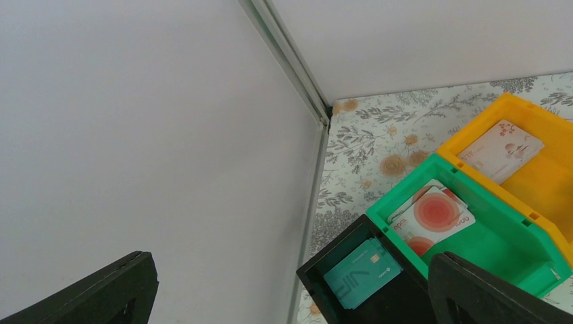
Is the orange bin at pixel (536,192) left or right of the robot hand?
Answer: right
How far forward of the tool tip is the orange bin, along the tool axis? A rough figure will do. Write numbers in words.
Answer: twenty-five centimetres
